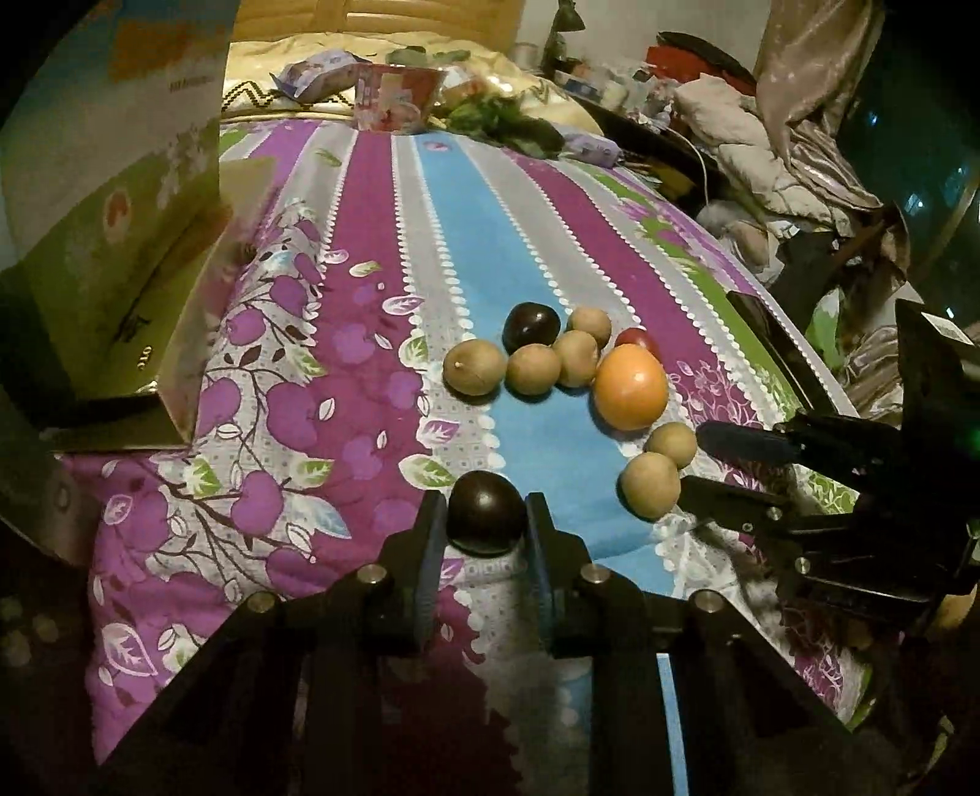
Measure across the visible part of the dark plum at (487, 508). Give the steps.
Physical span: about 2.8 cm
Edge pixels: (484, 558), (491, 472)
Span in the image = sqrt((491 - 484)^2 + (558 - 472)^2) = 86 px
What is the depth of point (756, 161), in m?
0.84
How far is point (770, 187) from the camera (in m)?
0.81
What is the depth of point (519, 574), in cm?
11.7
